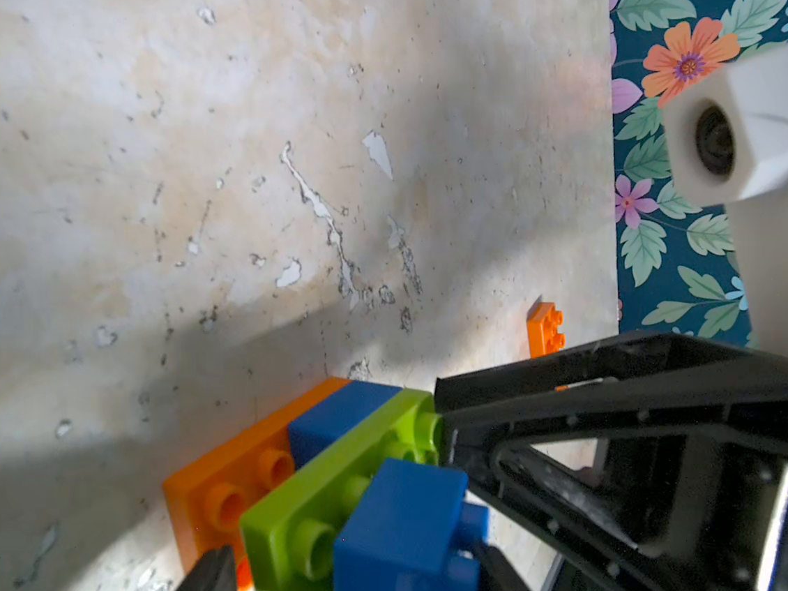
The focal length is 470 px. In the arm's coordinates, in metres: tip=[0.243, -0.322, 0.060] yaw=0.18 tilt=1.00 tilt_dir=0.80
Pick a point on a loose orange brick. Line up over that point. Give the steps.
Loose orange brick: at (544, 326)
Where the gripper would land: (358, 570)
Offset right in the image: about 0.245 m
Offset up in the image: about 0.046 m
Image right, in the arm's axes = (cos(yaw), sin(yaw)) = (cos(0.18), sin(0.18)) = (0.984, 0.179)
Image up, in the arm's axes = (-sin(yaw), cos(yaw)) = (-0.179, 0.984)
Move = offset right * image right + offset up * image up = 0.245 * (0.984, 0.179) + 0.046 * (-0.179, 0.984) = (0.233, 0.089) m
Goal = tip + move = (0.243, -0.322) + (0.233, 0.089) = (0.476, -0.233) m
Length of the move = sqrt(0.233^2 + 0.089^2) = 0.249 m
Lined up before the move (within 0.02 m)? 0.249 >= 0.02, so no
